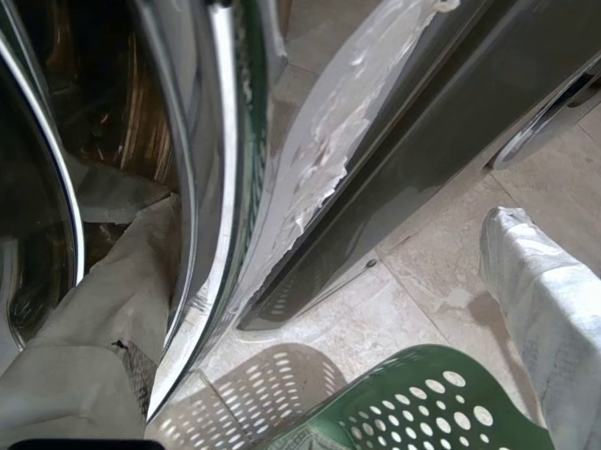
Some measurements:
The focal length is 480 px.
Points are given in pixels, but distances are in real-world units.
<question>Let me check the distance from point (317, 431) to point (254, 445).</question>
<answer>~8 cm.</answer>
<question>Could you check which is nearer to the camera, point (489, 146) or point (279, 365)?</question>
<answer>Point (489, 146).</answer>
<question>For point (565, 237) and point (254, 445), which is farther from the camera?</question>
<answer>Point (565, 237).</answer>
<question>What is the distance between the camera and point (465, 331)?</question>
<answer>~76 cm.</answer>
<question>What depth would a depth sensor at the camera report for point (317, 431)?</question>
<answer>~61 cm.</answer>
